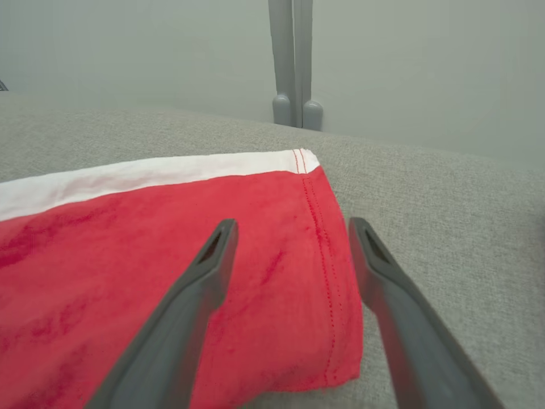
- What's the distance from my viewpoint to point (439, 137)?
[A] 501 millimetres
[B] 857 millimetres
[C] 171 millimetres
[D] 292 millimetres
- A
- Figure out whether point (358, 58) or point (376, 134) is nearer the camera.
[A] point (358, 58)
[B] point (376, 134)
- A
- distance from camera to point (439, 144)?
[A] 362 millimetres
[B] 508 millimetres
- B
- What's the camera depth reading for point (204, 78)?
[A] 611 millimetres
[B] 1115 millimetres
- A
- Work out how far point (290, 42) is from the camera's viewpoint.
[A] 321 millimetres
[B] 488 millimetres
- B
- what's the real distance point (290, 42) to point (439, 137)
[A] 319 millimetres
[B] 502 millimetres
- A
